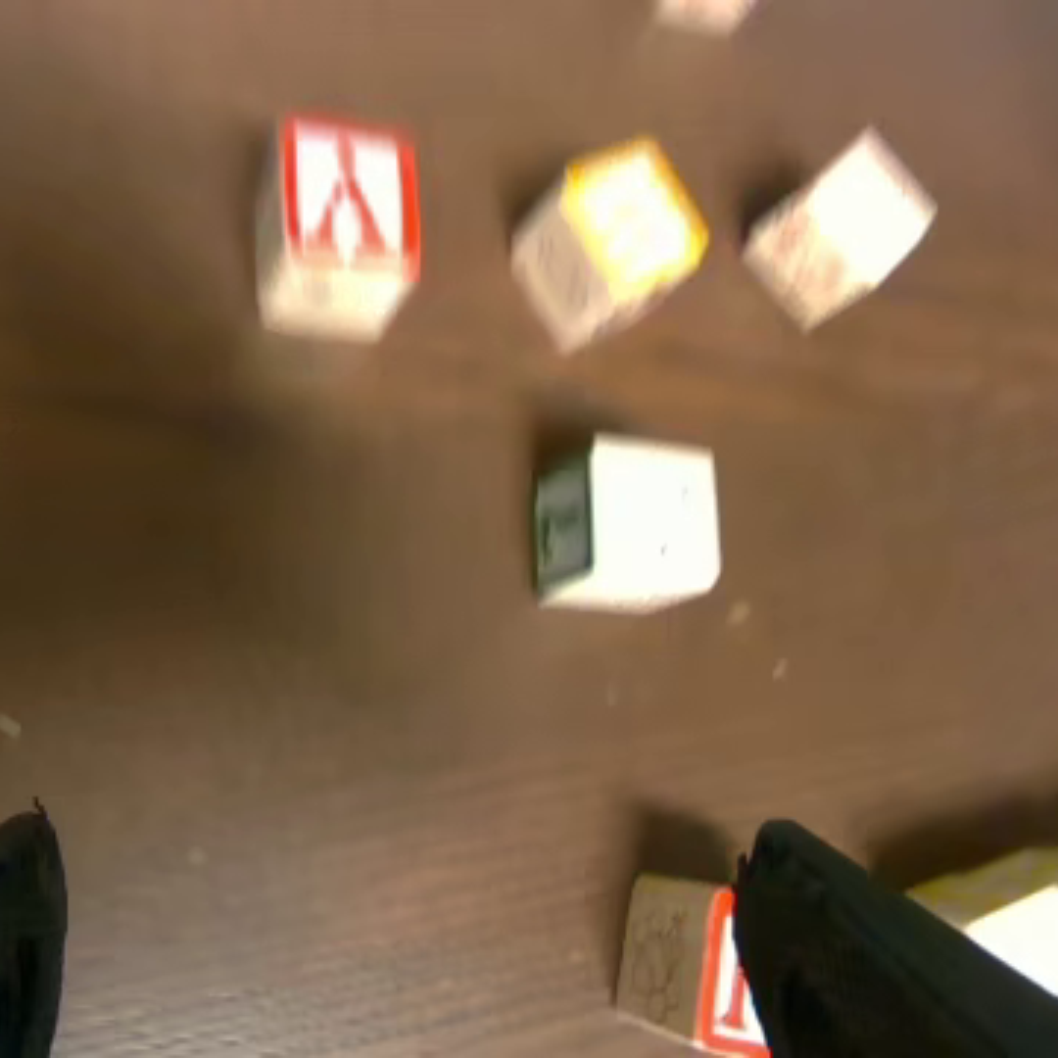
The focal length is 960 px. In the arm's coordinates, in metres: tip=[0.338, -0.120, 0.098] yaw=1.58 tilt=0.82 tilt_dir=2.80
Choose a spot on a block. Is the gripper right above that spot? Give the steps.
Block: pixel (342, 210)
Where the gripper would land: (216, 848)
Gap right in the image: about 0.011 m
Gap up in the image: about 0.124 m
Image right, in the arm's axes = (cos(yaw), sin(yaw)) = (cos(1.58), sin(1.58)) = (-0.009, 1.000)
Image up, in the arm's axes = (-sin(yaw), cos(yaw)) = (-1.000, -0.009)
Move = gap right * image right + gap up * image up = 0.011 * (-0.009, 1.000) + 0.124 * (-1.000, -0.009) = (-0.124, 0.010) m
Target = tip + move = (0.338, -0.120) + (-0.124, 0.010) = (0.214, -0.110) m
Length of the move = sqrt((-0.124)^2 + 0.010^2) = 0.124 m
Lined up (within 0.02 m)? 0.124 >= 0.02, so no
